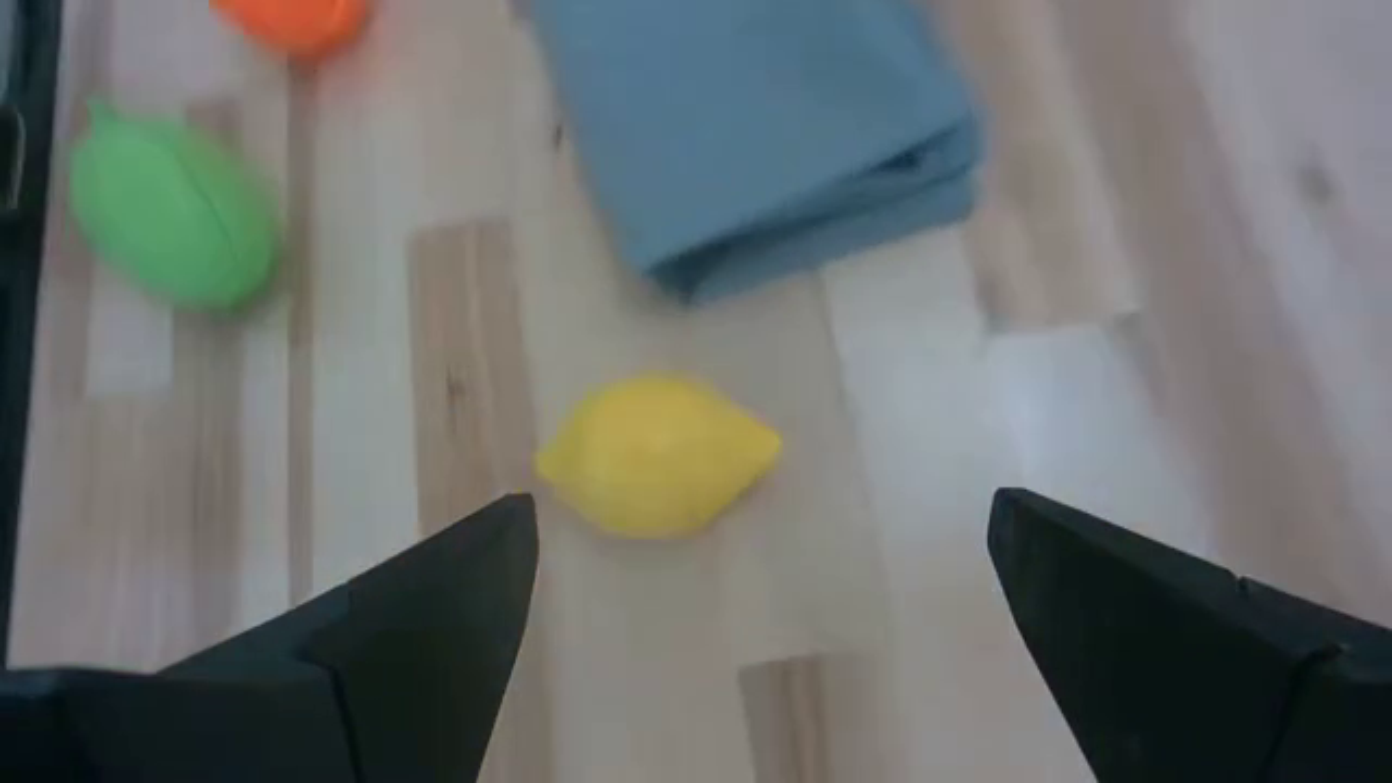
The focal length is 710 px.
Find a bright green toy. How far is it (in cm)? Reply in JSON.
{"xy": [170, 203], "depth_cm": 20.6}
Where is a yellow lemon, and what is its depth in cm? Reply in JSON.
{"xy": [660, 449], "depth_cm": 17.4}
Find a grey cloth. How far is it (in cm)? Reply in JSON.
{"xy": [775, 131], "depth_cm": 19.8}
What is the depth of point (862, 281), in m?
0.21
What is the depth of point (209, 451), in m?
0.23
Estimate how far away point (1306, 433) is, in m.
0.19
